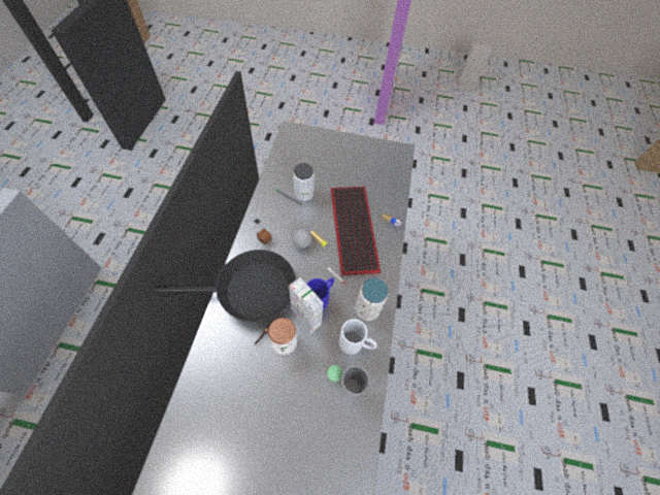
the can near (283, 335) range from camera = 95 cm
camera depth of the spot at pixel (363, 331) = 101 cm
further back: the pan near (249, 286) or the spot at pixel (57, 173) = the spot at pixel (57, 173)
the spot at pixel (112, 213) z-depth = 215 cm
real distance the pan near (249, 286) to the can near (283, 335) = 25 cm
the spot at pixel (65, 414) distance to camera = 80 cm
the jar near (303, 182) z-depth = 122 cm
extra depth of the spot at pixel (463, 149) over the spot at pixel (236, 252) = 139 cm
